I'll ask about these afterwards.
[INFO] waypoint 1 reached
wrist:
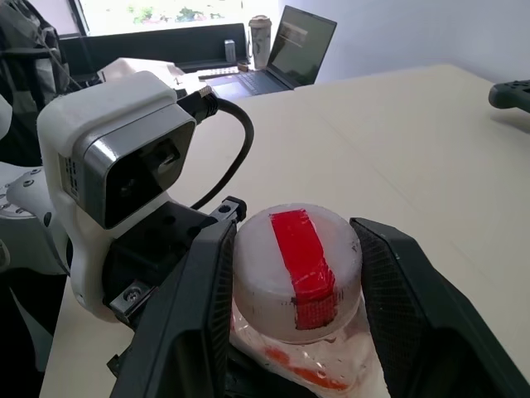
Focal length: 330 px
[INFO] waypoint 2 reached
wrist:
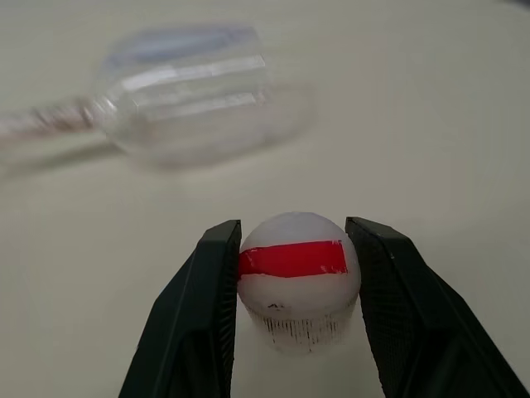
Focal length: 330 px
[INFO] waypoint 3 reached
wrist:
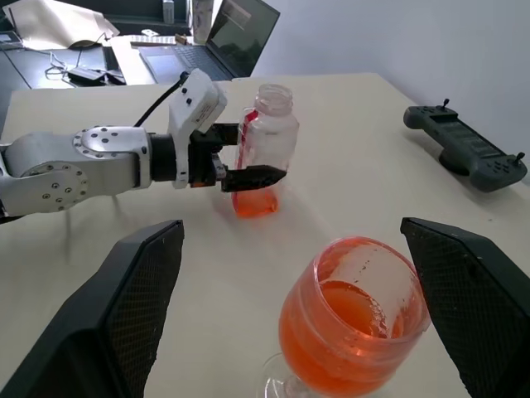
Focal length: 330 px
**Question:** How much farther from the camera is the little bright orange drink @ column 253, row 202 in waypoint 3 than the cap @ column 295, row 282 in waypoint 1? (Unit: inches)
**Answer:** 12.4

